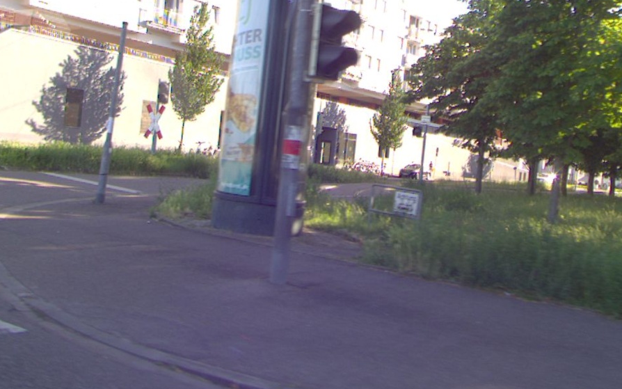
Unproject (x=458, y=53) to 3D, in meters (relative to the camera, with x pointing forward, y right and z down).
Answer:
(27.28, 5.91, -5.43)

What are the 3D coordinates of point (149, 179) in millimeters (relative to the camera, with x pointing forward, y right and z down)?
(22849, -5361, -484)

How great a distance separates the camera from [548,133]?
58.2ft

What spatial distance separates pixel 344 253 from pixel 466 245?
1.99 meters

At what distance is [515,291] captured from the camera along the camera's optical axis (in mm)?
8024

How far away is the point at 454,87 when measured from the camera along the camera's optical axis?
27207mm

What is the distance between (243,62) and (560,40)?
898cm

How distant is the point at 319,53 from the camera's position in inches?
278

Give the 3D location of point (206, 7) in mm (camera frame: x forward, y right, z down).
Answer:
(40891, -6293, -10826)

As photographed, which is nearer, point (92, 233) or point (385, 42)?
point (92, 233)

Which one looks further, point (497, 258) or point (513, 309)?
point (497, 258)

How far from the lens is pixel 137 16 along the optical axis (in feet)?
145

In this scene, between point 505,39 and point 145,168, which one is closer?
point 505,39

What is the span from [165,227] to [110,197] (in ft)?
18.5

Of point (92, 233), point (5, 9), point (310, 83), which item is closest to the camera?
point (310, 83)

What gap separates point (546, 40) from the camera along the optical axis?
54.7 ft

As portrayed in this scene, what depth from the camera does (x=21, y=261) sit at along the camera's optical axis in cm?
795

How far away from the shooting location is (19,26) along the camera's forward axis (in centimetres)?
4254

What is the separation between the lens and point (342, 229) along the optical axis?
12704 millimetres

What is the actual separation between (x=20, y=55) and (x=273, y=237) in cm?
2911

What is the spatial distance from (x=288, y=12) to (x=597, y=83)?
338 inches

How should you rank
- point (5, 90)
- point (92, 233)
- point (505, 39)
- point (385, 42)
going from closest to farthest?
point (92, 233), point (505, 39), point (5, 90), point (385, 42)

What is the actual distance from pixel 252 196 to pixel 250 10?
2.81 metres
